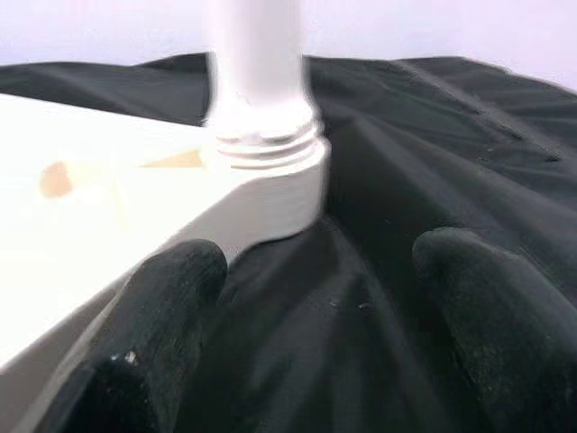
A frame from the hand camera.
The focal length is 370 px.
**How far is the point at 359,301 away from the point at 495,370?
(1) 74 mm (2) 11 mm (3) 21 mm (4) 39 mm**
(1)

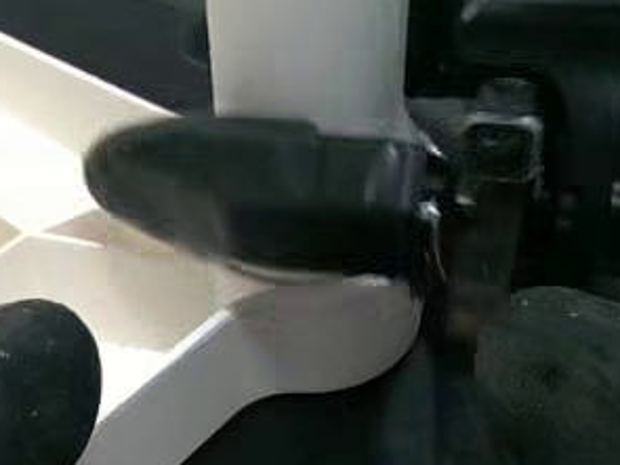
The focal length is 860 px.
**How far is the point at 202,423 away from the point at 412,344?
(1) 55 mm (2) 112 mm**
(1)

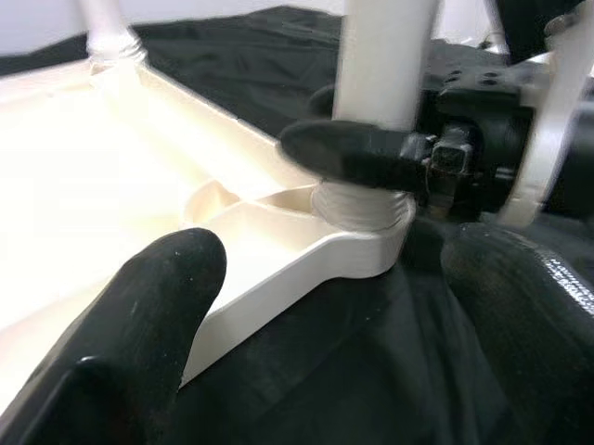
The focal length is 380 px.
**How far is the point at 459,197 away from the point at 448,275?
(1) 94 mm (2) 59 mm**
(2)

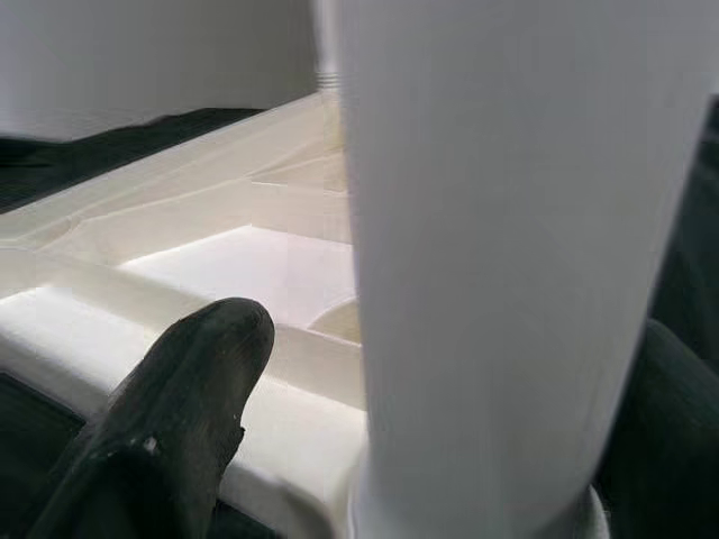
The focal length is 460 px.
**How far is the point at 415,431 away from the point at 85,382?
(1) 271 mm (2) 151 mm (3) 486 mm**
(2)

